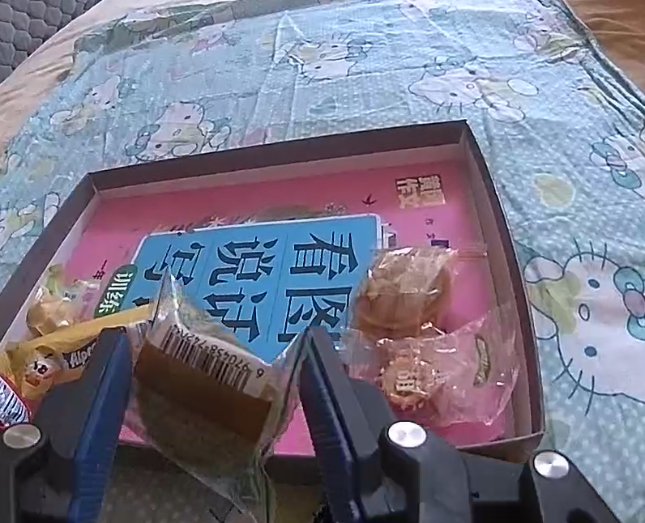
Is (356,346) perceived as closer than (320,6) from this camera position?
Yes

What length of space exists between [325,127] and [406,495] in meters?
0.368

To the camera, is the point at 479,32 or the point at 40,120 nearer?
the point at 479,32

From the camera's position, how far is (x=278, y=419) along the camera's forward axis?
0.108 m

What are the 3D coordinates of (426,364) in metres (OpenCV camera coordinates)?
(0.042, 0.041, 0.194)

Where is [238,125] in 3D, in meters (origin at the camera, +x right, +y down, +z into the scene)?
(-0.075, -0.125, 0.440)

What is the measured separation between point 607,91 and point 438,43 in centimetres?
19.1

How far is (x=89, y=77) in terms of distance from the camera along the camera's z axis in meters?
0.609

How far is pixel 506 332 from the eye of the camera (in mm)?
199

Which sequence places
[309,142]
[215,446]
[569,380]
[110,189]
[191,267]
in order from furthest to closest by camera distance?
[110,189] > [309,142] > [191,267] > [569,380] > [215,446]

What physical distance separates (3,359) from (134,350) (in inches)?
6.42

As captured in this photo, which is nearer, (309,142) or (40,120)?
(309,142)

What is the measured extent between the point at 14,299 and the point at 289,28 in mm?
461

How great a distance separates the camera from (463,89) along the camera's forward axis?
0.415 metres

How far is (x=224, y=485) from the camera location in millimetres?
116

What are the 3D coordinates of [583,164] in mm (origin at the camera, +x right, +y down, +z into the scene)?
(193, -63, 322)

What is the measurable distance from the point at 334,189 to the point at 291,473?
206mm

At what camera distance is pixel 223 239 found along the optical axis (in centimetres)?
32.8

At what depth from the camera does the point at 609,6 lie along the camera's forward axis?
1.600 ft

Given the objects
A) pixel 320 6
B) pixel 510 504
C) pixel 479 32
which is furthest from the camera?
pixel 320 6

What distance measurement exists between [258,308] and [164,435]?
0.170m

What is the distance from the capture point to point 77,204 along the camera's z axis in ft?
1.181

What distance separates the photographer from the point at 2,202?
0.425 m
